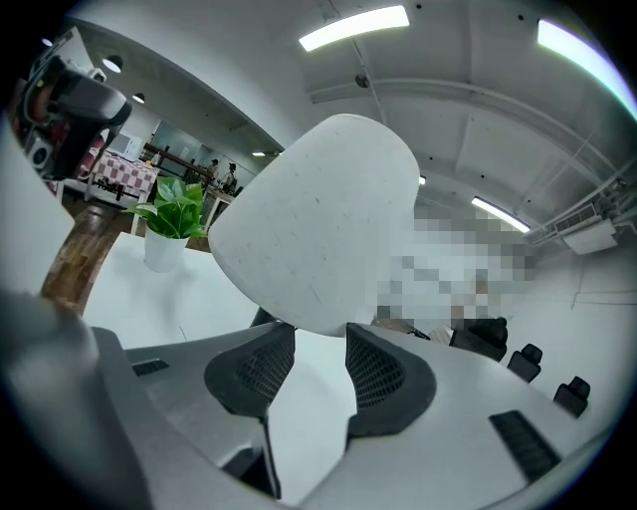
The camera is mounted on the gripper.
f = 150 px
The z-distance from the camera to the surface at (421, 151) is 7.9 ft.
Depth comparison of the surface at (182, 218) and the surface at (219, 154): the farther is the surface at (219, 154).
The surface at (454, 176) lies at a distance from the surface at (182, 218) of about 12.2 ft.
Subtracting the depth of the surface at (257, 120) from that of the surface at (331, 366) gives -5.7 ft.
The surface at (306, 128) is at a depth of 9.2 ft.
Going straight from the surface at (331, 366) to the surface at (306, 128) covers 12.7 ft.
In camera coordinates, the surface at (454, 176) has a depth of 7.2 ft.
